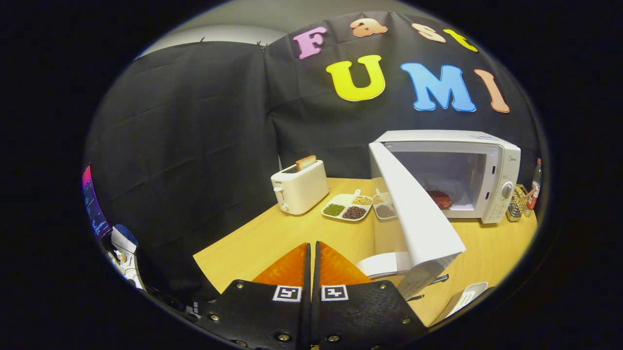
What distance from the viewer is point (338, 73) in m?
0.655

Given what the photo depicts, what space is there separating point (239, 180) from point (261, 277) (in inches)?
32.11

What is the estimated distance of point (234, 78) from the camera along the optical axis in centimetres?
65.6

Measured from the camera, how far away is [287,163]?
1026 mm

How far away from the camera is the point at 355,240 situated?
36.1 centimetres

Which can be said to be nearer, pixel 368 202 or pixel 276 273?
pixel 276 273

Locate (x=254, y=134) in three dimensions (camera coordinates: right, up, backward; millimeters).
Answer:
(-355, 314, -844)

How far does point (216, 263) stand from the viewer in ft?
1.088

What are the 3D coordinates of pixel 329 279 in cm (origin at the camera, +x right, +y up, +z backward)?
(0.9, -7.0, -8.1)

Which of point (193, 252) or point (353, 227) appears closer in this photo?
point (353, 227)

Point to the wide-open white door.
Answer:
[413,213]

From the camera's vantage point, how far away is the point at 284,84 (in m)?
0.812

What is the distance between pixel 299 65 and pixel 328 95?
0.332 meters

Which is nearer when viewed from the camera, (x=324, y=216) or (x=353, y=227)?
(x=353, y=227)

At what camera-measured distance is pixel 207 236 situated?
2.114 feet

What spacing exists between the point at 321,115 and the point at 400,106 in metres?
0.419

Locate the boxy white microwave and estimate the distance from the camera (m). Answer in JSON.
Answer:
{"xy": [452, 170], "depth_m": 0.396}

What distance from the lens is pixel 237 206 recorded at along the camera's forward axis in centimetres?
79.4

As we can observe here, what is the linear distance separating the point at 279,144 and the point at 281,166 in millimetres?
175
